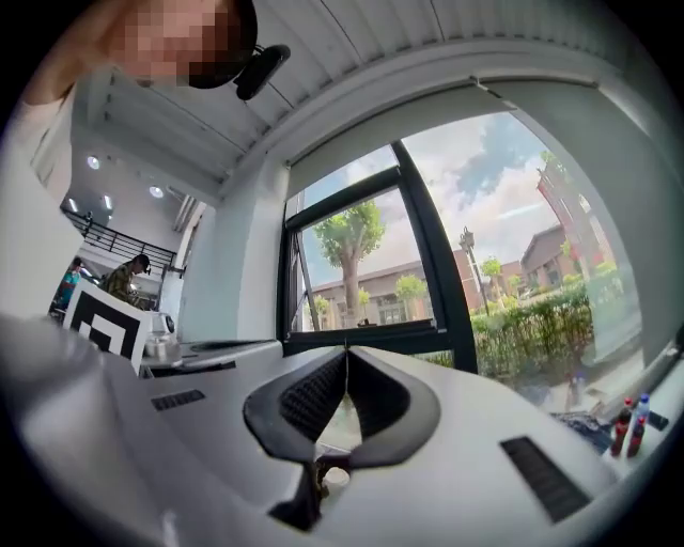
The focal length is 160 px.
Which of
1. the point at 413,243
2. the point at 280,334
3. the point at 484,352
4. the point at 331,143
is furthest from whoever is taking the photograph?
the point at 331,143

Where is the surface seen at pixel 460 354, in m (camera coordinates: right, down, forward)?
(0.387, 0.292, 0.447)

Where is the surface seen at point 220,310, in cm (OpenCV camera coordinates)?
(-79.9, 26.4, 85.6)

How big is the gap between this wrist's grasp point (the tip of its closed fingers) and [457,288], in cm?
57.3

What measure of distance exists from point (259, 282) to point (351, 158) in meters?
0.97

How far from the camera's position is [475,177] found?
0.55 meters

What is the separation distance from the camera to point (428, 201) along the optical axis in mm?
648

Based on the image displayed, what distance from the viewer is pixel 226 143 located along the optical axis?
120.3 cm

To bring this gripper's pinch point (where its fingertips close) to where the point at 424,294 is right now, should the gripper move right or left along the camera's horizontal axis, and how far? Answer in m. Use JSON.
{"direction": "right", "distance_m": 0.335}

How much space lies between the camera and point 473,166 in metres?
0.56

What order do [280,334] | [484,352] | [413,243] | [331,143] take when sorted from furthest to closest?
[331,143], [280,334], [413,243], [484,352]

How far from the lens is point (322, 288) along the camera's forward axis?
94.9 centimetres

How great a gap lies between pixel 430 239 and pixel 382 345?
1.561ft

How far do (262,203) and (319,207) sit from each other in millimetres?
416

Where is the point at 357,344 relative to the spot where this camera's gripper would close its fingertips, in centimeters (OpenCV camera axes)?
(5.4, 27.6, 55.5)

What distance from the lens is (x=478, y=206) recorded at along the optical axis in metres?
0.53

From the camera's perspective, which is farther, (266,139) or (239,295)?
(266,139)

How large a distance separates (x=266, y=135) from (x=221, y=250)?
113.8cm

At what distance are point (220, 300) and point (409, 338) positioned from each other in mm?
1111

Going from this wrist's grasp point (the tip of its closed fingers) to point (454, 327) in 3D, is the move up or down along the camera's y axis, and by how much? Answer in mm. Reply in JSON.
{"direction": "down", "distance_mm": 151}

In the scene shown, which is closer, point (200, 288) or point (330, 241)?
point (330, 241)

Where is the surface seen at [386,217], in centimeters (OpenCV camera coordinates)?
(21.2, -27.5, 82.4)

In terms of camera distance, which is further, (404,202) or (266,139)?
(266,139)

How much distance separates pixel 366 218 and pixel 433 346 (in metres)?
0.72

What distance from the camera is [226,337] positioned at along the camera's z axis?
29.28 inches

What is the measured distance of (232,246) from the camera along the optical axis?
38.93 inches

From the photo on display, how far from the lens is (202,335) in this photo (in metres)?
0.97
